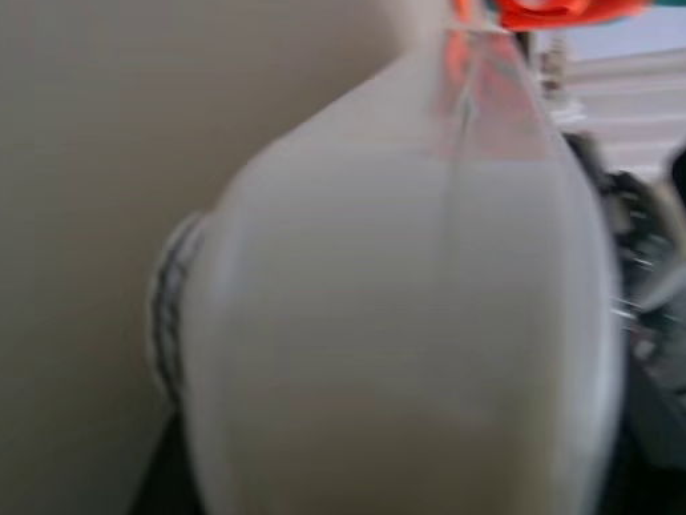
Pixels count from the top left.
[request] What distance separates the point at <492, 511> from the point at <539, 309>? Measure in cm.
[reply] 2.7 centimeters
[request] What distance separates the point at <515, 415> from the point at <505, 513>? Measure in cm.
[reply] 1.3 centimeters
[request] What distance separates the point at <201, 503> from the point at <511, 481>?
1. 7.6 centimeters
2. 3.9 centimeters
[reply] 2
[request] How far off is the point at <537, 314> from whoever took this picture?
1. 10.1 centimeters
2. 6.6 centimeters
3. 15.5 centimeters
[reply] 2
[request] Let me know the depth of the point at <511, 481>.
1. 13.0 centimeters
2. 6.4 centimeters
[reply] 2
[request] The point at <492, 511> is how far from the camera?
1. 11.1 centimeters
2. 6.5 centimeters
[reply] 2
